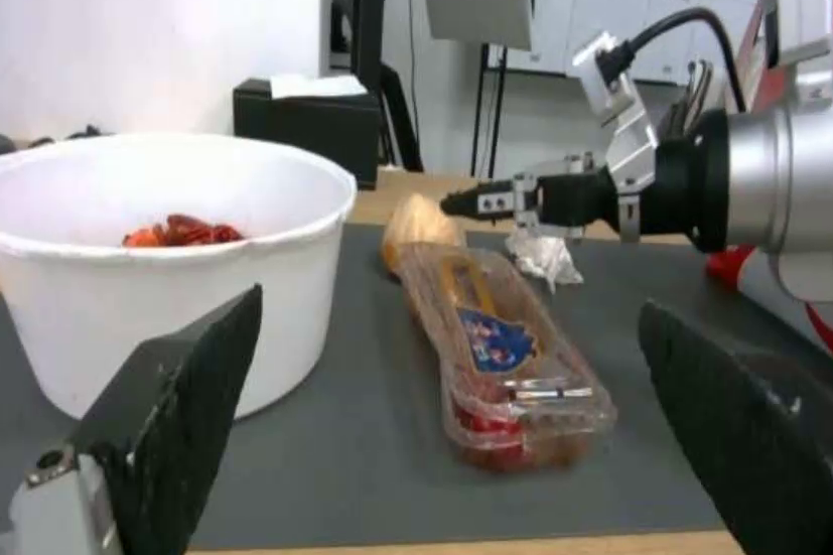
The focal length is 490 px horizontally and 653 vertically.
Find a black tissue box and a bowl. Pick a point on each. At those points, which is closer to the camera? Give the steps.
Black tissue box: at (338, 127), depth ~ 67.8 cm
Bowl: at (49, 211), depth ~ 32.2 cm
Depths: 32.2 < 67.8
Closer to the camera: bowl
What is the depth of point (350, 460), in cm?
27.7
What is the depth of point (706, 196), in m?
0.291
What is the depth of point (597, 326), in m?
0.434
